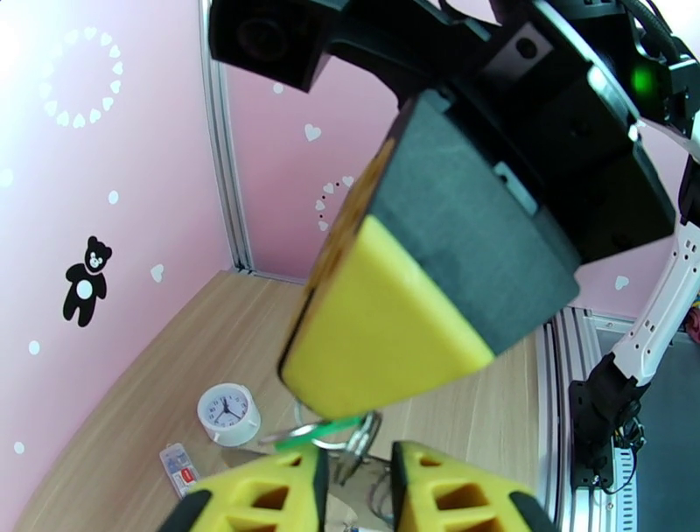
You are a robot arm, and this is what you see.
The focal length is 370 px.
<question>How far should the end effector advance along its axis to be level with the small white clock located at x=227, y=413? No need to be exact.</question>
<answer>266 millimeters from the fingertips.</answer>
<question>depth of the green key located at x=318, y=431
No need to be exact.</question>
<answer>76 millimeters.</answer>
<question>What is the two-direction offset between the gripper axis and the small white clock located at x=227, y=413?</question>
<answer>It's 185 millimeters to the left and 304 millimeters down.</answer>
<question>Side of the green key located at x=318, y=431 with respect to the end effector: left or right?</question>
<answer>Left for the green key located at x=318, y=431.</answer>
